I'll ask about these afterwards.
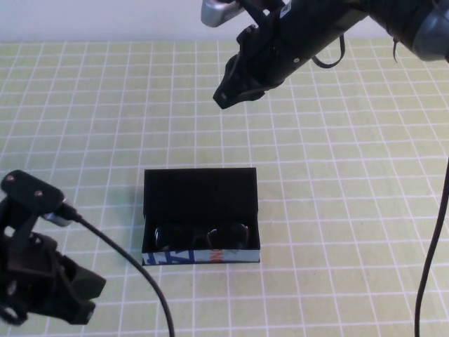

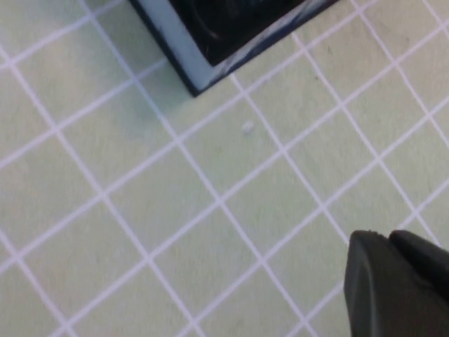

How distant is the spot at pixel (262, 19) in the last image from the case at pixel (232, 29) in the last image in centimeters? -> 1.7 cm
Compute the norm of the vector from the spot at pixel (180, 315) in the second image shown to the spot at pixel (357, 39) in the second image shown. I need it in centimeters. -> 19.6 cm
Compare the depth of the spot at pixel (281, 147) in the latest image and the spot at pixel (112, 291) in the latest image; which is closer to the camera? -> the spot at pixel (112, 291) in the latest image
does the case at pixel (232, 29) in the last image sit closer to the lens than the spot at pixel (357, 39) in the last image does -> yes
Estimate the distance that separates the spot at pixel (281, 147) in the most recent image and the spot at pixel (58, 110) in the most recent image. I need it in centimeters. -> 12.2 cm
